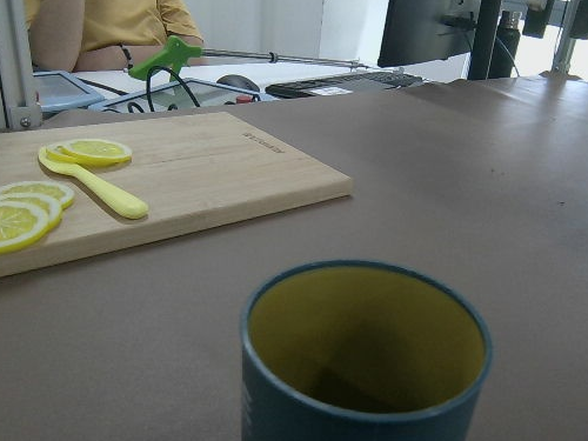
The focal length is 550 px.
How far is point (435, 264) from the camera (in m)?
0.42
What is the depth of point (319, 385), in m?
0.22
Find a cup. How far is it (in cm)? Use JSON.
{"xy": [366, 355], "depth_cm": 22.1}
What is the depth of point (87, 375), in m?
0.28
